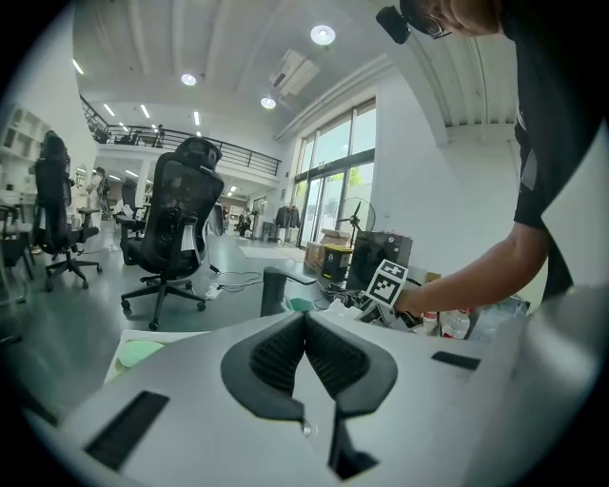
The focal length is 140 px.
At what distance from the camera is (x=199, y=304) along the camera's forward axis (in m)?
0.943

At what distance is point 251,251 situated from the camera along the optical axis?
344.0 centimetres

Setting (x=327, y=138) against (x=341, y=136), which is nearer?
(x=341, y=136)

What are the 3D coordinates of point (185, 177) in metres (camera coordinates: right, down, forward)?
(-0.689, -0.383, 0.642)

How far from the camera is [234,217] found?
7652 millimetres

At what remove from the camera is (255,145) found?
17.902ft

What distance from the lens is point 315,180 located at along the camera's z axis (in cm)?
463.3

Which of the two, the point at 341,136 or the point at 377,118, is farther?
the point at 341,136

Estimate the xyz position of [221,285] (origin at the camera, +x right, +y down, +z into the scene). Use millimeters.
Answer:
(-894, 449, 1375)

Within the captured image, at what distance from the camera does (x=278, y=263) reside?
2832 mm

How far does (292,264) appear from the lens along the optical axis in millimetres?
2929

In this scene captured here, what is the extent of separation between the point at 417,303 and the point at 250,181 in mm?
6721

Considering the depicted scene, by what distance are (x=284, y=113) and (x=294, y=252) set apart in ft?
19.325

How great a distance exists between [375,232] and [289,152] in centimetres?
568.5

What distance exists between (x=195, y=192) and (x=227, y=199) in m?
7.678

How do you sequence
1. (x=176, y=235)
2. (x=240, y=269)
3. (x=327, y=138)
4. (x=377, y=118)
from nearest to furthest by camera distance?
(x=176, y=235), (x=240, y=269), (x=377, y=118), (x=327, y=138)

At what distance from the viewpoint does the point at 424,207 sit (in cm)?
181.5

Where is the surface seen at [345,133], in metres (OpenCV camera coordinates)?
(1.213, -3.293, 3.593)

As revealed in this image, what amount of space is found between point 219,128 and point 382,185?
651.7 centimetres

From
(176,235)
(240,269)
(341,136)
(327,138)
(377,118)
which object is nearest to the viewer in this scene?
(176,235)

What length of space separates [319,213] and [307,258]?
1765 millimetres

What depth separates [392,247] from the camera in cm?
151.4

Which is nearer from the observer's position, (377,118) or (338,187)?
(377,118)
